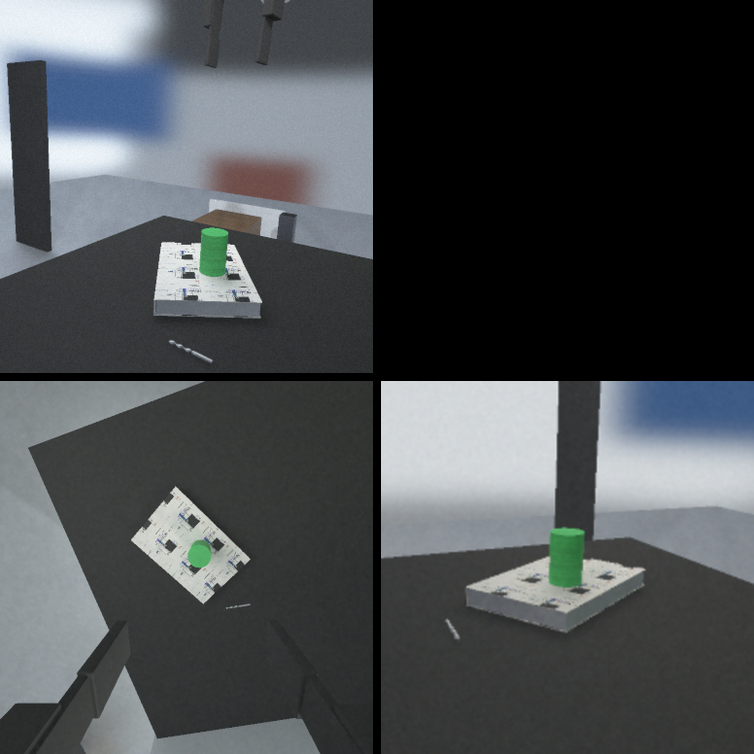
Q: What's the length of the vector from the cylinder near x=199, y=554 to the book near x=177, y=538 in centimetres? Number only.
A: 8.2
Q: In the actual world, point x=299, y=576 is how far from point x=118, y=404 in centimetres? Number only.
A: 125.5
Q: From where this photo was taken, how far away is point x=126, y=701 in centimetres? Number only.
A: 165.8
